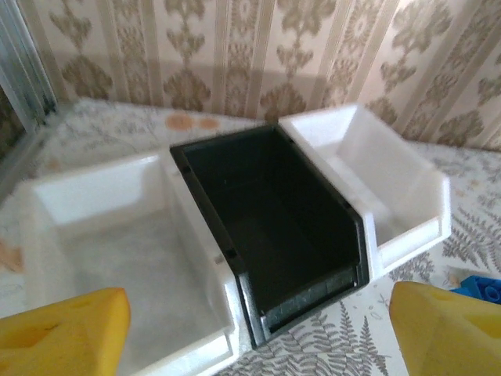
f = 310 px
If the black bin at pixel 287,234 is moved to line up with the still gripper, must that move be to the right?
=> no
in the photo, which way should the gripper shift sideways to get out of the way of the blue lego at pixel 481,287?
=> left
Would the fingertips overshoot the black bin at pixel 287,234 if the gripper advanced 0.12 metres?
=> no
